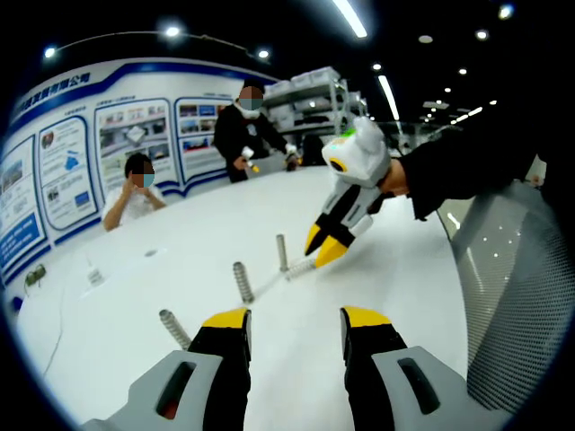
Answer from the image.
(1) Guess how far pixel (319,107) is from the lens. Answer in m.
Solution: Roughly 3.679 meters.
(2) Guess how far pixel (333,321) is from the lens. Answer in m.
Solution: Roughly 0.184 meters.
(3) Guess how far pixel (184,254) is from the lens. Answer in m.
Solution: Roughly 0.363 meters.
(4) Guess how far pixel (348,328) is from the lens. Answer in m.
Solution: Roughly 0.078 meters.
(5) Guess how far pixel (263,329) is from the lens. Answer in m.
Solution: Roughly 0.184 meters.
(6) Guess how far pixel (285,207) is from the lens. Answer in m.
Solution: Roughly 0.594 meters.
